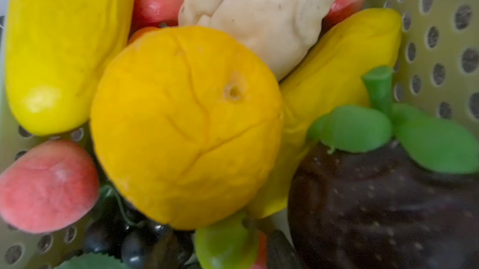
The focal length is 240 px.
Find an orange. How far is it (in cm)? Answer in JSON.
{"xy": [185, 115], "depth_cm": 7.6}
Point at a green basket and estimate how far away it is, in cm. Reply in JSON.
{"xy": [468, 70], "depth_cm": 8.3}
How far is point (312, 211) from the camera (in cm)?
7.6
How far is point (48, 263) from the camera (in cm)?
13.6
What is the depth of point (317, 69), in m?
0.109
